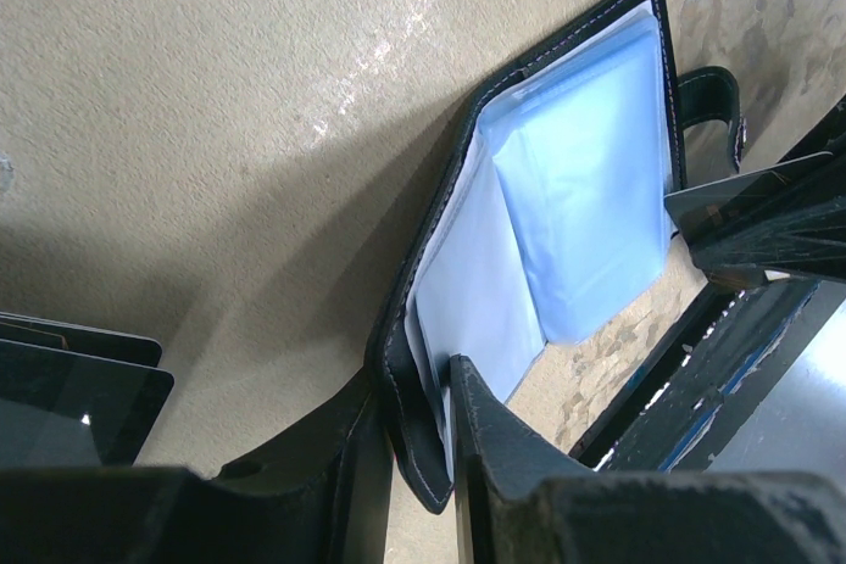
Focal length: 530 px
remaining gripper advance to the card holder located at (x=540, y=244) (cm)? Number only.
3.6
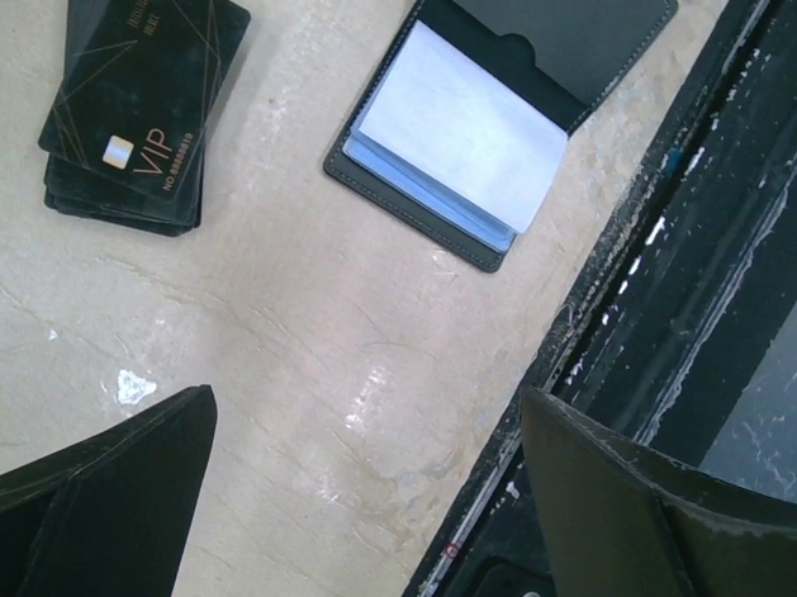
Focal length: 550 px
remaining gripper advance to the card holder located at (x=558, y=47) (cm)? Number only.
19.8
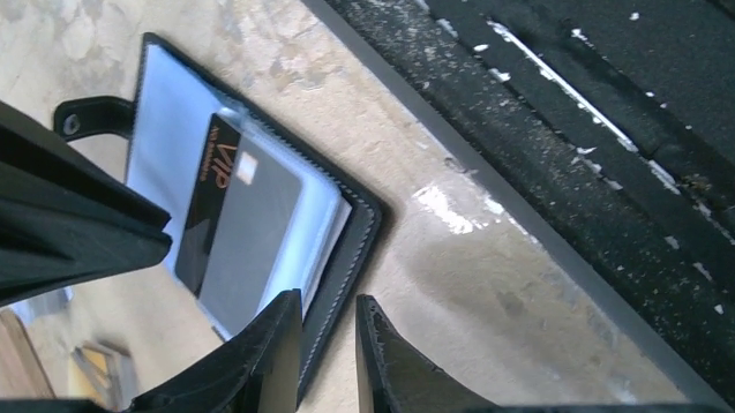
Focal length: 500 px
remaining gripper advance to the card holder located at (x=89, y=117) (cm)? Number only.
12.3
